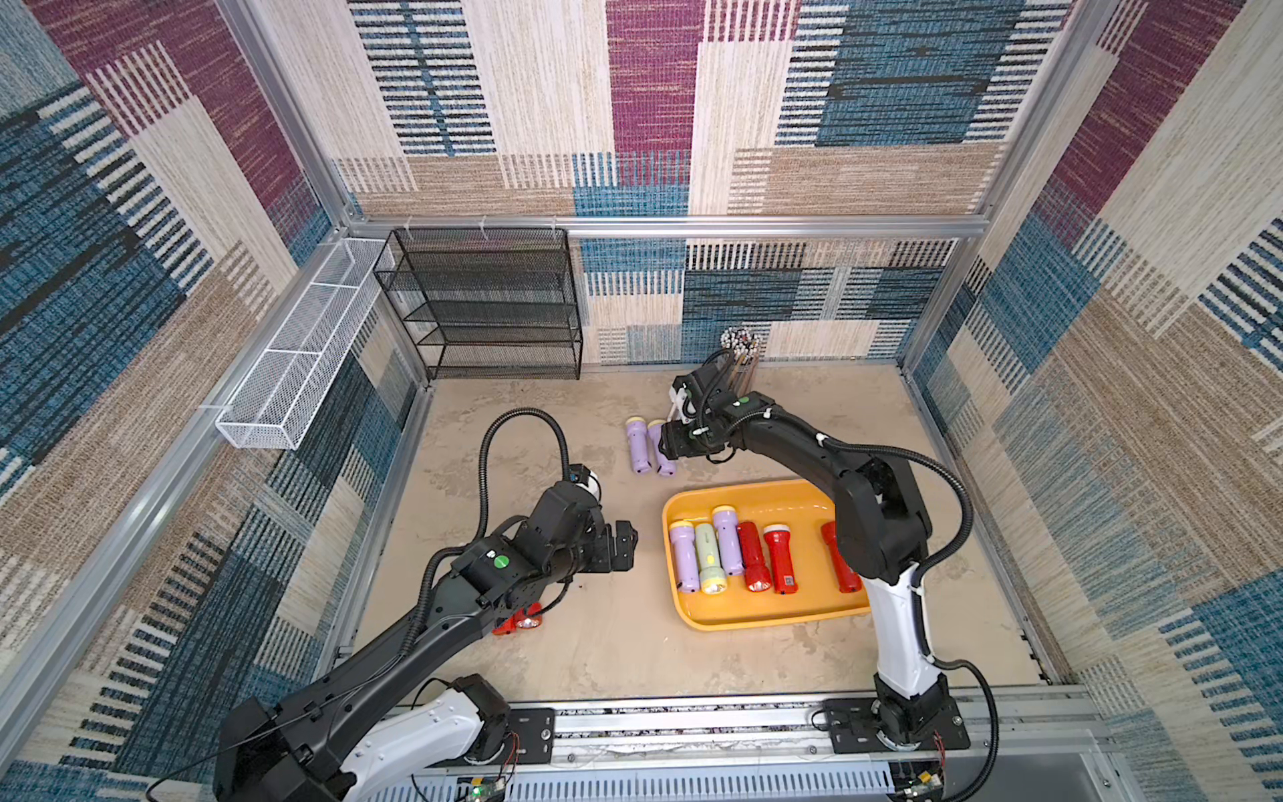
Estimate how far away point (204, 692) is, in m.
0.65
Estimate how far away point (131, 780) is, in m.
0.56
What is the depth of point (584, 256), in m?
1.04
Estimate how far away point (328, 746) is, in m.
0.40
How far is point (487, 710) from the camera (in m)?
0.64
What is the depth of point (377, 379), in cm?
107.5
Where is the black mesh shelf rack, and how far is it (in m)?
(475, 299), 1.110 m
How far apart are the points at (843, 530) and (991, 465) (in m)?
0.59
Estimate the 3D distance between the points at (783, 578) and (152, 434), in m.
0.89
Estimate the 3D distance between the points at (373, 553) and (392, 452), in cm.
23.5
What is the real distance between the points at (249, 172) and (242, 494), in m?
0.47
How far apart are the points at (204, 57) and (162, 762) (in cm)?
87.3
